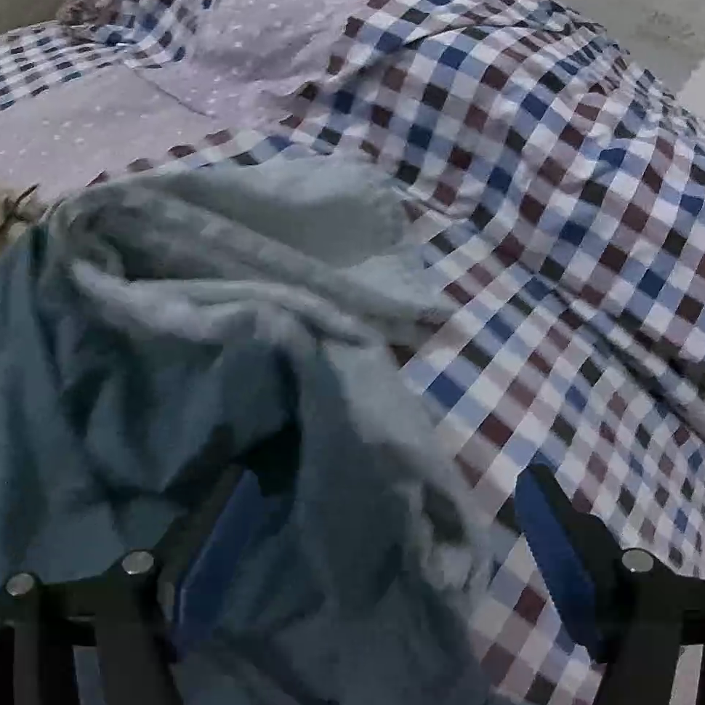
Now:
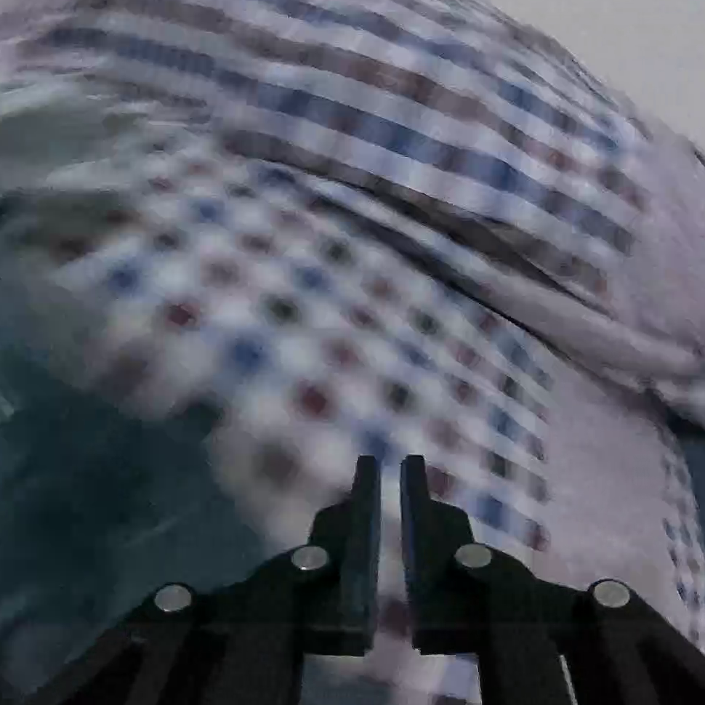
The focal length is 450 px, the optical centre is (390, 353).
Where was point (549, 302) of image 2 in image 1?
out of view
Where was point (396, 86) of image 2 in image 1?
[657, 237]
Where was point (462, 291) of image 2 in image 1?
[669, 408]
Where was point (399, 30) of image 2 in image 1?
[661, 181]
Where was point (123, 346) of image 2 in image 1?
[456, 453]
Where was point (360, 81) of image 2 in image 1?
[631, 227]
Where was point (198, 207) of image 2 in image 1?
[492, 320]
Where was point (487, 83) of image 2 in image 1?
out of view
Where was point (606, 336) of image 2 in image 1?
out of view
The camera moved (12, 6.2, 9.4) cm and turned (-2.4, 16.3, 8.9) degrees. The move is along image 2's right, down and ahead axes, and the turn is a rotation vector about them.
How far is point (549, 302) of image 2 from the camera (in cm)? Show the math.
Match in image 1: out of view, so can't triangulate
Depth ≈ 40.1 cm
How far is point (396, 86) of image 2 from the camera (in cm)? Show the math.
Match in image 1: (657, 237)
Lens distortion: too large to triangulate
Depth ≈ 32.2 cm
